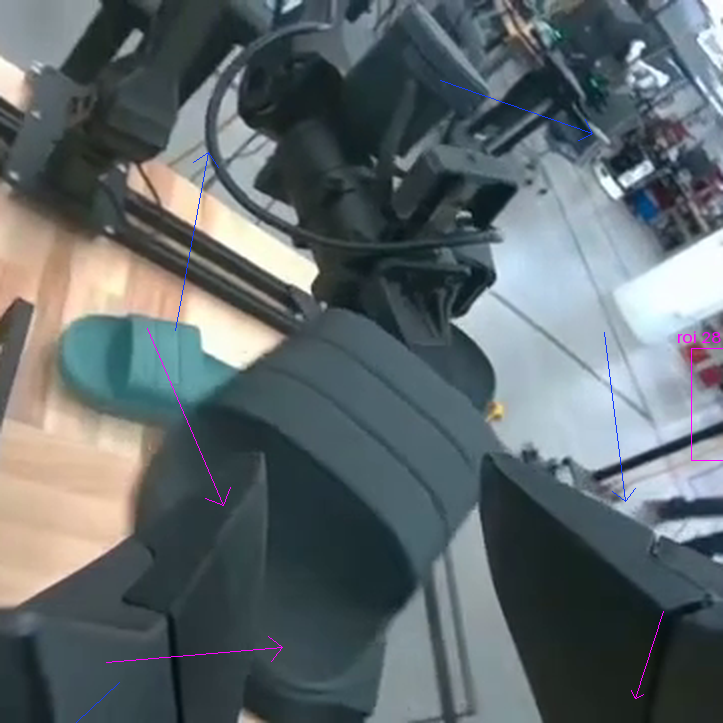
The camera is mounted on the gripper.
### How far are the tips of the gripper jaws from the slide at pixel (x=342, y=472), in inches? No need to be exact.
4 inches

